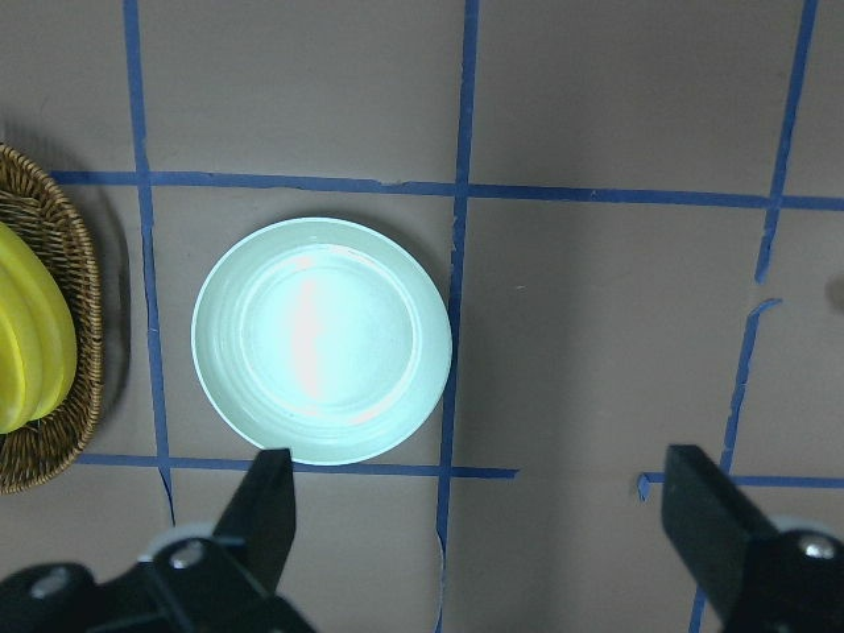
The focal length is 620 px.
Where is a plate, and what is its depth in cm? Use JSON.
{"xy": [321, 332], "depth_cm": 48.5}
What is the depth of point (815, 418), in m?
0.516
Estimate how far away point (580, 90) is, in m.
0.445
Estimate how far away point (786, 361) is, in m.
0.502
